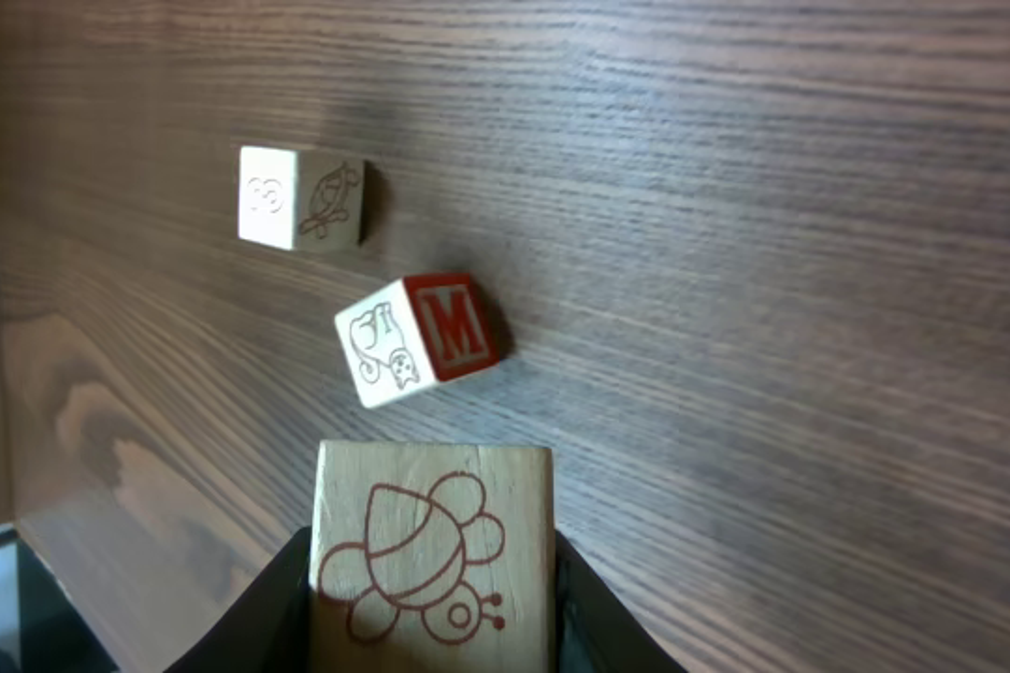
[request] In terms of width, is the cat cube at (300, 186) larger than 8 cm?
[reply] no
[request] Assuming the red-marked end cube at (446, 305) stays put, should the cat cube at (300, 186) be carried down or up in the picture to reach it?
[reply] down
